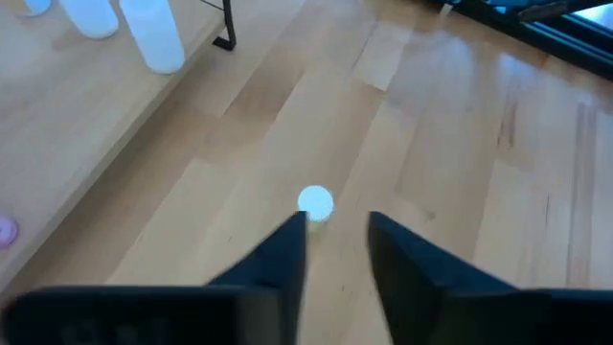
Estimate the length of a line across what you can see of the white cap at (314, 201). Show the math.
Physical size ~ 2.7 cm
Endpoints: (303, 190), (328, 215)
Size in the image = sqrt((328 - 303)**2 + (215 - 190)**2) = 35 px
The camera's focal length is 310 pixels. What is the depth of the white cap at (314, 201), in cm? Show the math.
Distance from the camera = focal length * physical size / size in the image = 310 * 2.7 / 35 = 23.9 cm
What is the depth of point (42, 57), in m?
0.26
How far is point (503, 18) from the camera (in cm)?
41.6
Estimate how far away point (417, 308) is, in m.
0.07
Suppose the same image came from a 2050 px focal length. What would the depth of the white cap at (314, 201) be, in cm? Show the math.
Distance from the camera = focal length * physical size / size in the image = 2050 * 2.7 / 35 = 158.1 cm
